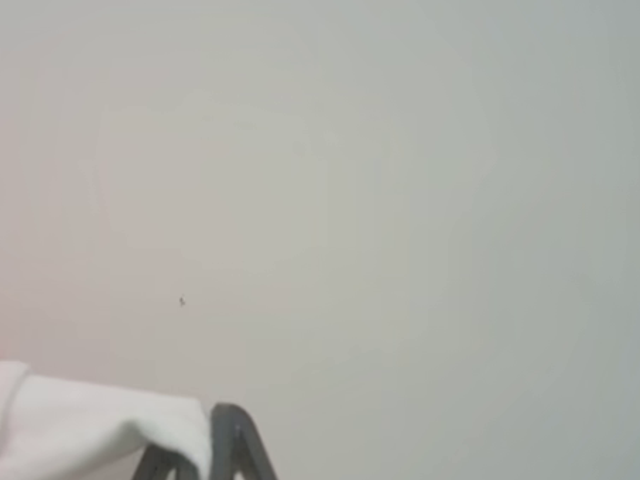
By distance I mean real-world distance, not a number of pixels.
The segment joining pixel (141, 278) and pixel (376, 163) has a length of 8.6 centimetres.
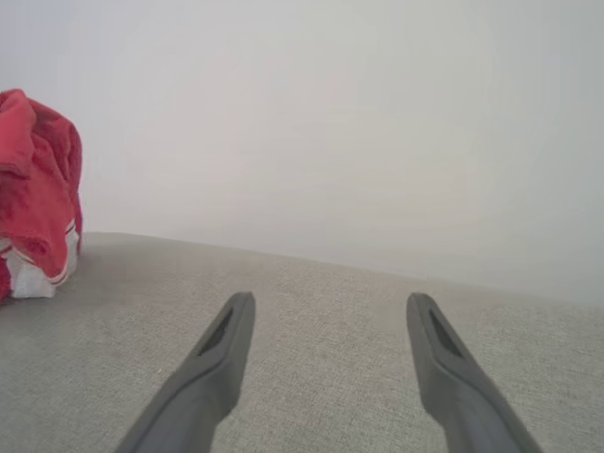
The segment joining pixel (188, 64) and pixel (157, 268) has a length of 30.7 centimetres.
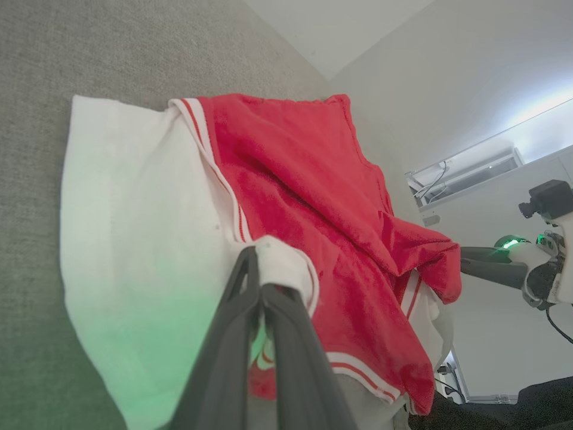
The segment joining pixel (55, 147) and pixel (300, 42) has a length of 64.9 centimetres.
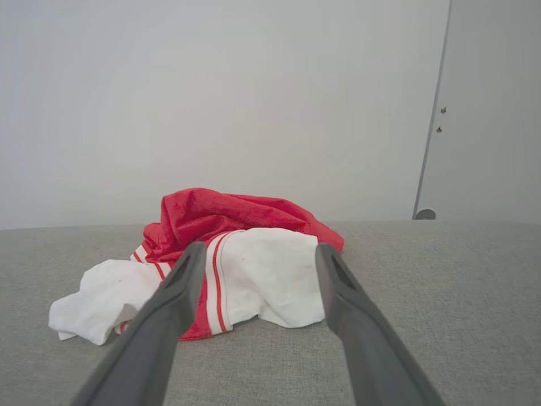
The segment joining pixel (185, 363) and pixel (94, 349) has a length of 8.6 centimetres.
